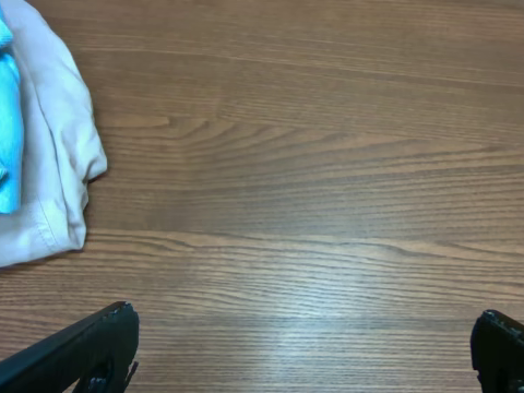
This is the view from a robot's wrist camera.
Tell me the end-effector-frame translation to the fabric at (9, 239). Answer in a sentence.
The gripper should go 0.215 metres to the left, 0.066 metres down and 0.142 metres forward.
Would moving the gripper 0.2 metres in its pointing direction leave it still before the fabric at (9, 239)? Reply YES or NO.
NO.
